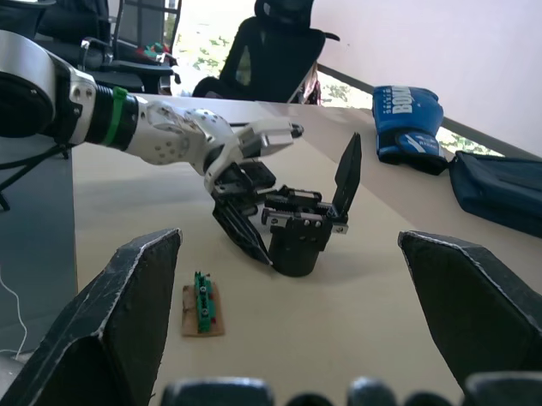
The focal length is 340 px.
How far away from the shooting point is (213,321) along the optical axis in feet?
0.816

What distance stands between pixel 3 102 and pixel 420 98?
0.731 meters

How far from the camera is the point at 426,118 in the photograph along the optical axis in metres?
0.699

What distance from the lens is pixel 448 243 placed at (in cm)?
7.9

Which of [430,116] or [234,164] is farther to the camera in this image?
[430,116]

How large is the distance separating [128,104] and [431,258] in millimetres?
311

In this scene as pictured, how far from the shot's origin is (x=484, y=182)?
0.509 m

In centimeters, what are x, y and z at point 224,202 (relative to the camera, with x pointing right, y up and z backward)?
(-4.4, 0.0, -32.1)

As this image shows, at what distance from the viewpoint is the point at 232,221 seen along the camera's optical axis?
32.0 cm

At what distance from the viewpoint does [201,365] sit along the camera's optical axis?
0.221 m

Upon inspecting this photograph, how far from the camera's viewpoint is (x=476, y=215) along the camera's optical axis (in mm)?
514

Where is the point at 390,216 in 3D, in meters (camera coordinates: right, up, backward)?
(0.163, -0.018, -0.453)

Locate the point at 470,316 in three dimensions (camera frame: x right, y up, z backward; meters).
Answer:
(0.043, -0.025, -0.071)

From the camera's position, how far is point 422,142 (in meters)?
0.634

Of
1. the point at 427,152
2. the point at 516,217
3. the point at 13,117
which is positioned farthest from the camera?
the point at 427,152

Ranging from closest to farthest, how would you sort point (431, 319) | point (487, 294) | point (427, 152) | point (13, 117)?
point (487, 294) < point (431, 319) < point (13, 117) < point (427, 152)

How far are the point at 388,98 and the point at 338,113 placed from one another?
15.9 centimetres

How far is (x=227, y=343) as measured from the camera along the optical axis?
0.239 metres

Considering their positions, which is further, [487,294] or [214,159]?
[214,159]

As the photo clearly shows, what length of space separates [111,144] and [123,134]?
0.059 feet

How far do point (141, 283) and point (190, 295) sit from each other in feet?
0.678

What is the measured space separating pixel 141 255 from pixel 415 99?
2.524ft

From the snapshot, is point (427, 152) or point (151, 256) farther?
point (427, 152)
